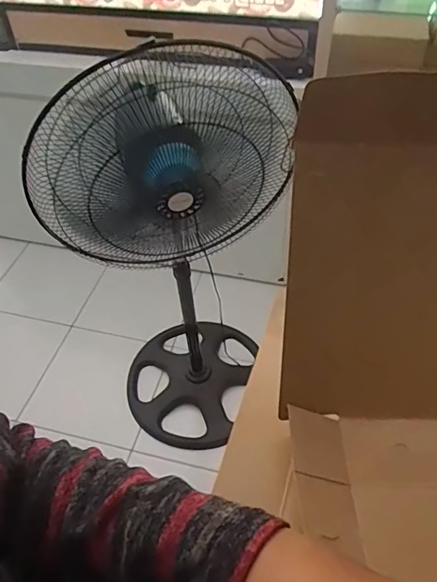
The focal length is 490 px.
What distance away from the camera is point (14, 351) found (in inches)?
74.78

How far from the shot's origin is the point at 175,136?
0.812 metres

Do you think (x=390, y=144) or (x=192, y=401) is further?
(x=192, y=401)

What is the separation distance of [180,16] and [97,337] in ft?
3.802

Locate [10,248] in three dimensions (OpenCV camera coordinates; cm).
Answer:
(-91.6, -18.6, 212.9)

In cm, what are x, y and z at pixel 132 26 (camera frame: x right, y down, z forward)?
(-27.1, -83.1, 150.7)

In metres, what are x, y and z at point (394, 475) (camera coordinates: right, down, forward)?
(0.127, 0.133, 0.354)

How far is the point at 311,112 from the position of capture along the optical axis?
284 millimetres

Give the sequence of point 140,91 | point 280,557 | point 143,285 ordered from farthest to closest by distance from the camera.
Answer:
point 143,285 > point 140,91 > point 280,557

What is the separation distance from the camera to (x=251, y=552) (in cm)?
23.4

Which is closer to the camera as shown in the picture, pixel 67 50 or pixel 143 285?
pixel 67 50

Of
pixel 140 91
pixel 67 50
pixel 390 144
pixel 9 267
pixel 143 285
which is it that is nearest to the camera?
pixel 390 144

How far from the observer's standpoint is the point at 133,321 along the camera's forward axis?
1877mm

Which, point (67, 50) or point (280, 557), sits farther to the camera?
point (67, 50)

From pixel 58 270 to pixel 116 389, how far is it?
1.773ft

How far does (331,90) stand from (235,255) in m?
1.597

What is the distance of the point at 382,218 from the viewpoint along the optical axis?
1.186 feet

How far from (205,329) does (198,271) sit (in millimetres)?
305

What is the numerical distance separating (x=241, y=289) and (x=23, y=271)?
2.972 ft

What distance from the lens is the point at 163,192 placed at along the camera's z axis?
0.818m

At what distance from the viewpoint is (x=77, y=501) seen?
0.959ft

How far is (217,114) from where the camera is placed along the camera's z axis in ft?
2.511

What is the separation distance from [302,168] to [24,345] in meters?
1.801
